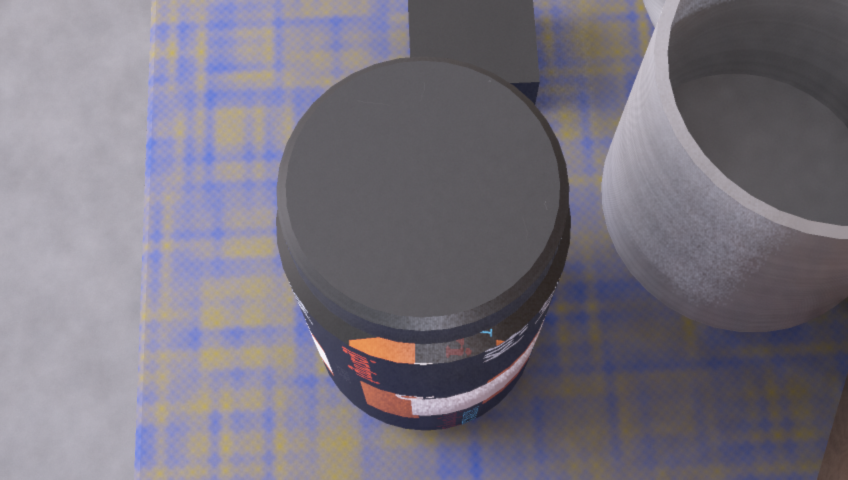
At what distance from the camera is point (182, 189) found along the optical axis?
1.095 ft

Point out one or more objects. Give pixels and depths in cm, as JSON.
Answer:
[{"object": "jar", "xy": [423, 236], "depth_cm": 21.2}]

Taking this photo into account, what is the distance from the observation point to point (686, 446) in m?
0.309

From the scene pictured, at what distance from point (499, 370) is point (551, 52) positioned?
12.8 cm

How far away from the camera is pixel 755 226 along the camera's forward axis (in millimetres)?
248

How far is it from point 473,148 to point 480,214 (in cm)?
1.3

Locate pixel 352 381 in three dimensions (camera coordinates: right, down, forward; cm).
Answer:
(-1.7, 3.3, 26.8)

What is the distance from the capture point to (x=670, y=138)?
252 millimetres

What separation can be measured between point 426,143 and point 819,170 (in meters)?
0.161

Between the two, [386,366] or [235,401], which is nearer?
[386,366]

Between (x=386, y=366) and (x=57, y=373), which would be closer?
(x=386, y=366)

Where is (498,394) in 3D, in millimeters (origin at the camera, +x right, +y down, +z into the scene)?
(19, 40, 290)

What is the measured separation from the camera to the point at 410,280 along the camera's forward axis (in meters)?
0.209

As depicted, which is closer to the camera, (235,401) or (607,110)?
(235,401)

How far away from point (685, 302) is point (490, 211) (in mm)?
117

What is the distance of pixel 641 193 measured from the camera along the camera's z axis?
28.6 cm

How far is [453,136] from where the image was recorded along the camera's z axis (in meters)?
0.218

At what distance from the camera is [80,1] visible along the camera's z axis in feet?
4.357
